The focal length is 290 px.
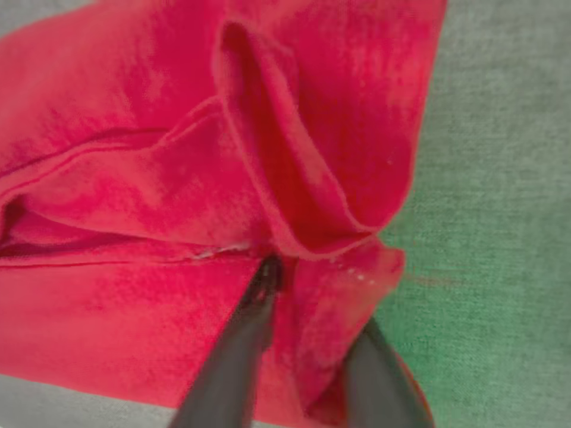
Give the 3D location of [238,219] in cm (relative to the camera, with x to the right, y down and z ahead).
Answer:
(-1.5, 0.2, 9.6)

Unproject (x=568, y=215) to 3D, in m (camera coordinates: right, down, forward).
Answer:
(0.076, 0.000, 0.073)

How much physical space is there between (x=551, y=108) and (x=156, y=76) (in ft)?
0.36

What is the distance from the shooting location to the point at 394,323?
0.10 m

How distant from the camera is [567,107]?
0.221 feet

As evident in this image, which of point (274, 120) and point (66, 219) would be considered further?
point (66, 219)

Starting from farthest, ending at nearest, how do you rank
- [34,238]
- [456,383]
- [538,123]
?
[34,238] → [456,383] → [538,123]

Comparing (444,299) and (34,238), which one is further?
(34,238)

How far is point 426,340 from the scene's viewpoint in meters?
0.09

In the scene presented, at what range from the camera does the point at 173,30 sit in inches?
3.30

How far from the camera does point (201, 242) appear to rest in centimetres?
10.3

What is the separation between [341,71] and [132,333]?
0.419 ft

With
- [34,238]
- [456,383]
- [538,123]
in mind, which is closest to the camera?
[538,123]

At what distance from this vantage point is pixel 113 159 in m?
0.10

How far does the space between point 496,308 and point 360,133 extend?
67 millimetres

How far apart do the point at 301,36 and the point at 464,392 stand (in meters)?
0.12

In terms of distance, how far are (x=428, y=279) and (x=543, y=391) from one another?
0.172 ft

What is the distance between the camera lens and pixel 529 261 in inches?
3.07

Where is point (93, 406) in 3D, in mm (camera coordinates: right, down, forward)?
(-101, 102, 152)

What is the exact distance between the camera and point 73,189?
0.11 m

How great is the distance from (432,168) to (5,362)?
231 millimetres

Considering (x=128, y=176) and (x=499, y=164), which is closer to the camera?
(x=499, y=164)

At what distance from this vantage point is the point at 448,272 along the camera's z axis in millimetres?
86
